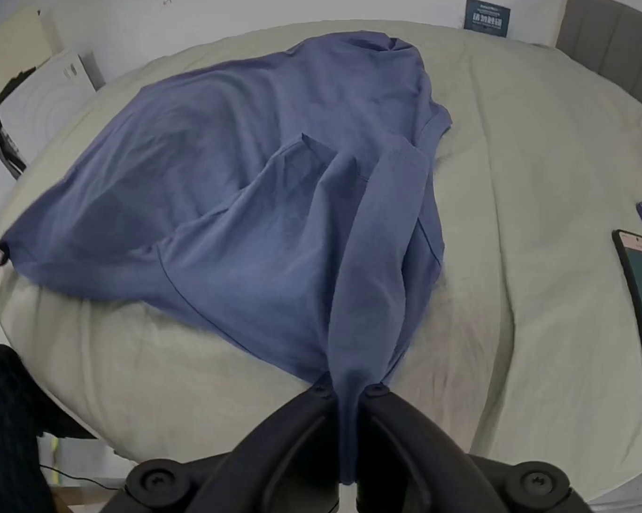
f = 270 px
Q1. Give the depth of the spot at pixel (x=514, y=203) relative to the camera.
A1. 7.2in

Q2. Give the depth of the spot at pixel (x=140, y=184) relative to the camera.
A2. 10.1in

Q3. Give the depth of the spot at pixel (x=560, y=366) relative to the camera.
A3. 4.5in

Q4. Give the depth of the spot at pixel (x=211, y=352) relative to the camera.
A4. 6.2in

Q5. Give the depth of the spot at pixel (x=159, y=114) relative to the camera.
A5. 14.5in

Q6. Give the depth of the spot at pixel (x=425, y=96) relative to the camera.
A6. 9.9in

